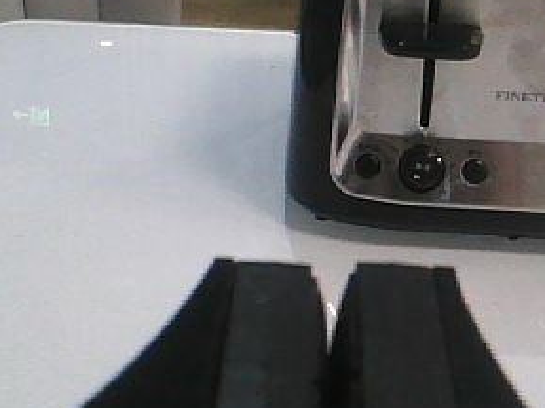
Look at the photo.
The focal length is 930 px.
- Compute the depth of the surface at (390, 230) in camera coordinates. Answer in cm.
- Approximately 54.8 centimeters
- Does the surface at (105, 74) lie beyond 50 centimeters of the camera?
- Yes
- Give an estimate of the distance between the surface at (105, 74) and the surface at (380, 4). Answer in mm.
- Approximately 369 millimeters
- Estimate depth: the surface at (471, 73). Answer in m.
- Approximately 0.494 meters
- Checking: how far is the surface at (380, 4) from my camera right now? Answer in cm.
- Approximately 48.1 centimeters
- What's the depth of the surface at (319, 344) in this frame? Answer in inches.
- Approximately 3.9 inches
